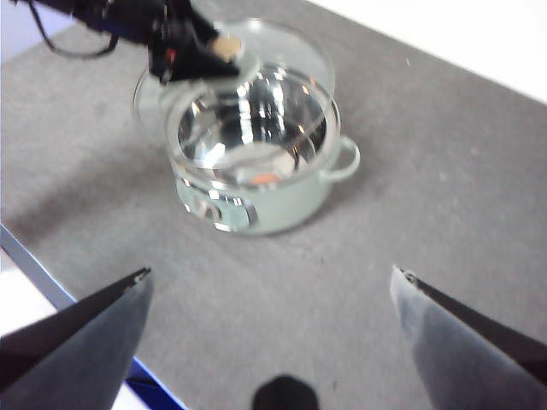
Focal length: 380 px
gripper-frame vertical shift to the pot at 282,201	down: 0.100 meters
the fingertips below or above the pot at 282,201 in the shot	below
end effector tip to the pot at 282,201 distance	0.352 meters
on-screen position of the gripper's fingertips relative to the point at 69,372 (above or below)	above
